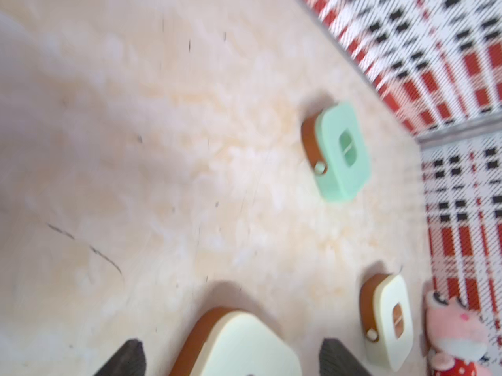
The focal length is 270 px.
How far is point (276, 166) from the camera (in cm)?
27.6
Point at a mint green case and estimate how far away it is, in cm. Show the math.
Location: (341, 181)
Endpoints: (342, 102), (343, 200)
Apparent span = sqrt((343 - 342)^2 + (200 - 102)^2) = 98 px
Real span: about 11.7 cm
Distance from the camera = focal length * real span / apparent span = 270 * 11.7 / 98 = 32.2 cm
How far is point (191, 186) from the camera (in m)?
0.203
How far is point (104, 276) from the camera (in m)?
0.155
